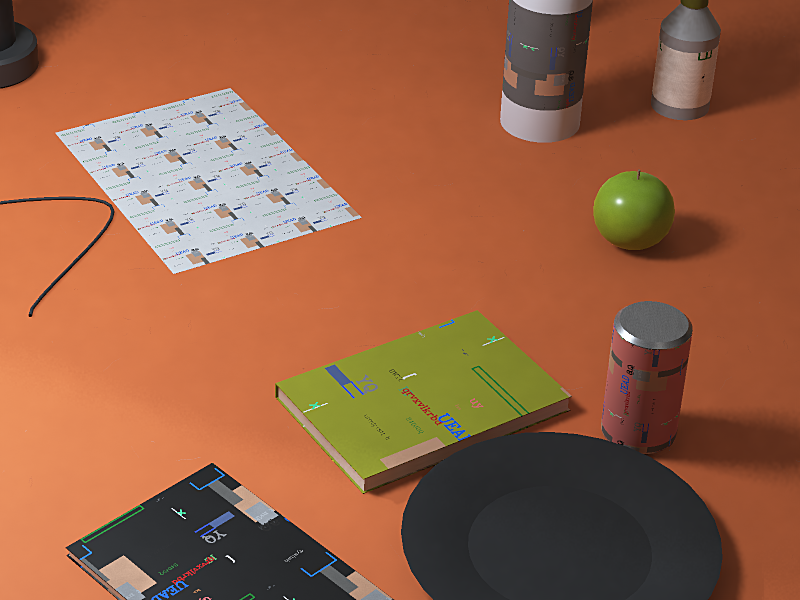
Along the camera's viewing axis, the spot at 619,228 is 1.84 m out.
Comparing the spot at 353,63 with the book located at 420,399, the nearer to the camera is the book located at 420,399.
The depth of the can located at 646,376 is 1.57 m.
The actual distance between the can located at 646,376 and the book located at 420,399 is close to 0.21 m.
